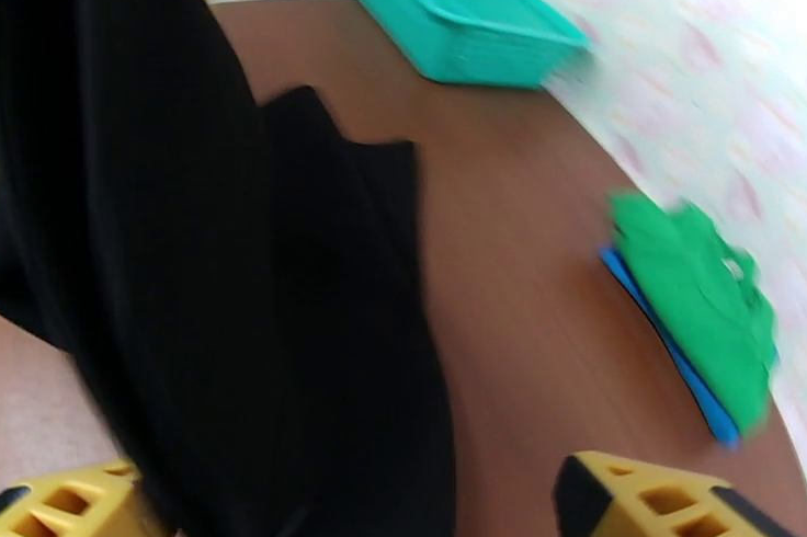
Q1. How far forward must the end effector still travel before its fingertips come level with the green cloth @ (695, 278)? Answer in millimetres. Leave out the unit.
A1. 226

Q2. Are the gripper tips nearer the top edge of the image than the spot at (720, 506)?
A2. yes

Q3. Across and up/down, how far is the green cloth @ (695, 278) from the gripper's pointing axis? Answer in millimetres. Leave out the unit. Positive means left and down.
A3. -278, 95

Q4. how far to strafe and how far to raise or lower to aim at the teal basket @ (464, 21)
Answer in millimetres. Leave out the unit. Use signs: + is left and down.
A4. -83, -93

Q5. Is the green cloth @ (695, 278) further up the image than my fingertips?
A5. yes

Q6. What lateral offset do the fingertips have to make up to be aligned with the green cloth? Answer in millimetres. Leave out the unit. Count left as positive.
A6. -278

